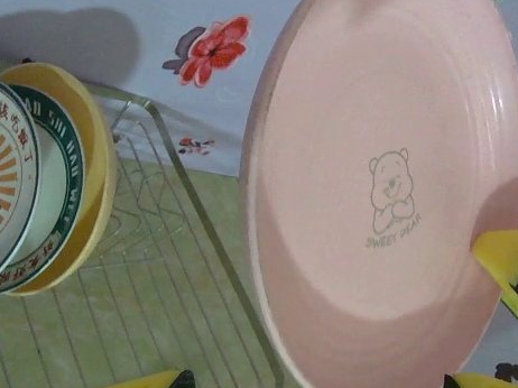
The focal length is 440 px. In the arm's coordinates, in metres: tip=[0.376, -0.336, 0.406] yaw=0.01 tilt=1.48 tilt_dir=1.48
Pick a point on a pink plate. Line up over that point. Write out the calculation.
Pink plate: at (387, 184)
Going straight down, the gripper lands: below the image
Gap right in the image ≈ 0.042 m
Gap up in the image ≈ 0.122 m
Image right, in the arm's axes = (cos(yaw), sin(yaw)) = (cos(0.01), sin(0.01)) = (1.000, 0.010)
Image up, in the arm's axes = (-sin(yaw), cos(yaw)) = (-0.010, 1.000)
Move = gap right · image right + gap up · image up = 0.042 · (1.000, 0.010) + 0.122 · (-0.010, 1.000) = (0.041, 0.122) m
New position = tip + move = (0.376, -0.336) + (0.041, 0.122) = (0.417, -0.214) m
Length of the move = √(0.041² + 0.122²) = 0.129 m
Lined up to begin with (within 0.02 m)? 0.129 ≥ 0.02, so no
